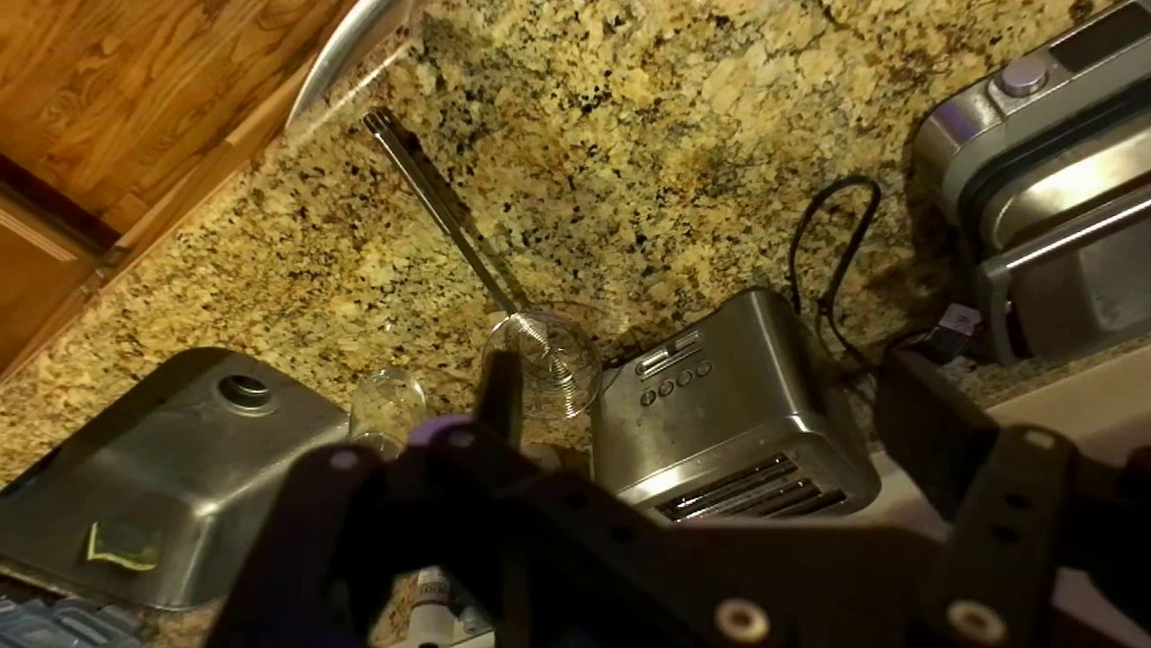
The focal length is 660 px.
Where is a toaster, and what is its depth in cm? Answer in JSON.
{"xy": [725, 433], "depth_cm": 63.3}
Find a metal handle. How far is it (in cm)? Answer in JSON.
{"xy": [378, 120], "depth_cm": 59.1}
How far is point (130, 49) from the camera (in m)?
1.469
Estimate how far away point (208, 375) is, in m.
1.170
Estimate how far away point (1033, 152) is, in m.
0.531
